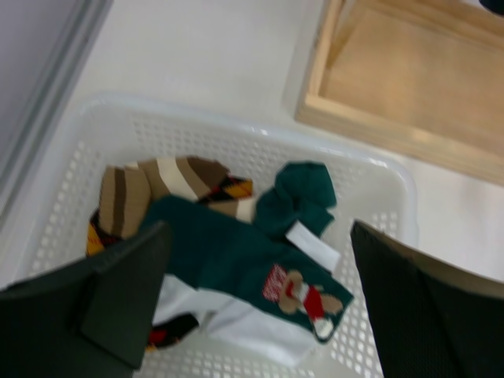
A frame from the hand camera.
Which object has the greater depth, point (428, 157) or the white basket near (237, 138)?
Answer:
Point (428, 157).
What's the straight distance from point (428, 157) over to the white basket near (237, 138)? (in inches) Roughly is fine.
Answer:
11 in.
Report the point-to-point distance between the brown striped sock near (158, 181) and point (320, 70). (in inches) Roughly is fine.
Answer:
9 in.
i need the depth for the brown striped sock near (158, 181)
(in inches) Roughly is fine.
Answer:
13 in.
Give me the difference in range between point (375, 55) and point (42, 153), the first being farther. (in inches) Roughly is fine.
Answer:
3 in.
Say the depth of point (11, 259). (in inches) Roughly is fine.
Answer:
10 in.
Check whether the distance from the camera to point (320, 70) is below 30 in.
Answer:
Yes.
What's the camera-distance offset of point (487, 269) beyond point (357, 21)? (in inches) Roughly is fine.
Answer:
2 in.
